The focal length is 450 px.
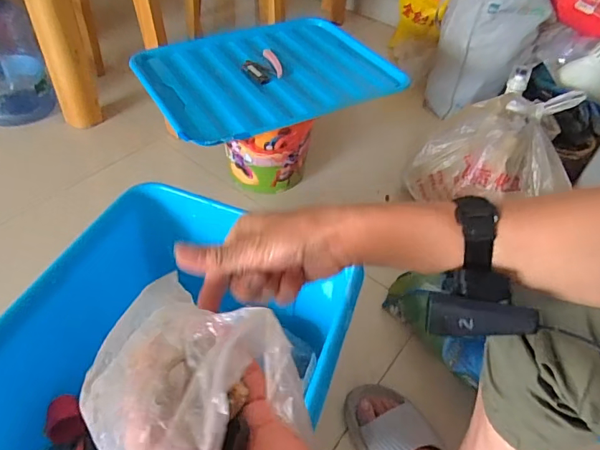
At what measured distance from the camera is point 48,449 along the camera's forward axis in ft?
2.01

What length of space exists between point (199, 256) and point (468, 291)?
18.6 centimetres

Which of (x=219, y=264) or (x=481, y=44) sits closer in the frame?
(x=219, y=264)

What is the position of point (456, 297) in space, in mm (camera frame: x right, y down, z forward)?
(105, 48, 308)

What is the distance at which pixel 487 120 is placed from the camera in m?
0.97

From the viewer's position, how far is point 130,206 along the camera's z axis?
0.69 metres

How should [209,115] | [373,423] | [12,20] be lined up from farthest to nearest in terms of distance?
[12,20], [209,115], [373,423]

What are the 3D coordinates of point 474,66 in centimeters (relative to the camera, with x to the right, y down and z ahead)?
(51.4, -47.1, 129.4)

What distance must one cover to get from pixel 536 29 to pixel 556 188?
59.2 cm

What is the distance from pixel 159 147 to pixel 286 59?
437 millimetres

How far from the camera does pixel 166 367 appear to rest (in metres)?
0.25

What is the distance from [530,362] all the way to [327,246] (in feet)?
0.69

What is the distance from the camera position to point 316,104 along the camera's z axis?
0.87 meters

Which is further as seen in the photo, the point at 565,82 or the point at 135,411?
the point at 565,82

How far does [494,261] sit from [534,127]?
0.71 meters

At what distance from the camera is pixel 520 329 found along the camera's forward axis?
29.9 cm

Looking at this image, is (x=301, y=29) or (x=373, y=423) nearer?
(x=373, y=423)

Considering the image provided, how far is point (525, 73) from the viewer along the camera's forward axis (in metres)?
1.09

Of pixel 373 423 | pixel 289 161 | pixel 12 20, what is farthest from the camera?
pixel 12 20

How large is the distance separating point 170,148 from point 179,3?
2.140 feet

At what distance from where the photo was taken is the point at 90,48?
138.6 cm

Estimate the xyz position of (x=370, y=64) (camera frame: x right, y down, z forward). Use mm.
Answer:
(161, -365, 988)

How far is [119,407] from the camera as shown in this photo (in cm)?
24.9
